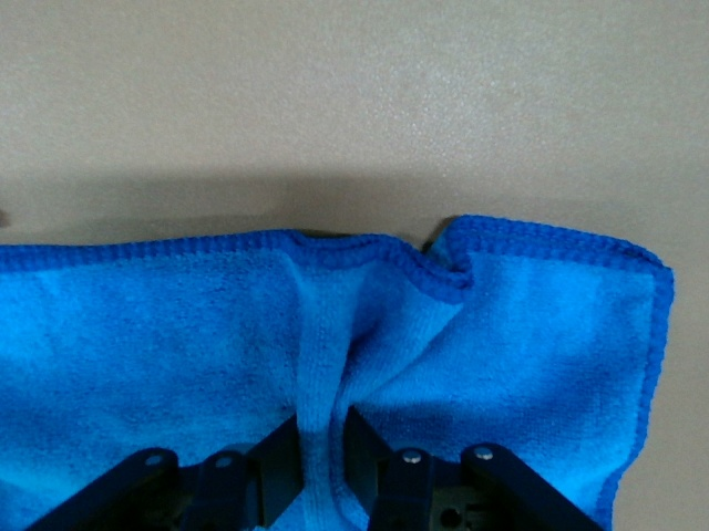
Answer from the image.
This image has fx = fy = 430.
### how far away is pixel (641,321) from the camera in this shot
Roughly 13.8 centimeters

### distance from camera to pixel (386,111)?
Roughly 12.8 centimeters

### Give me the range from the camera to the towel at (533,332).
Roughly 13.8 centimeters

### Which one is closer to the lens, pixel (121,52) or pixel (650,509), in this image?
Pixel (121,52)

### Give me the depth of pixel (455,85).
Roughly 12.6 centimeters

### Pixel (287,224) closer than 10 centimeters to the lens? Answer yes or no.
No

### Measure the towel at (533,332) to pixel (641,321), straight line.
Roughly 3.6 centimeters

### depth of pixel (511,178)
Roughly 13.3 centimeters

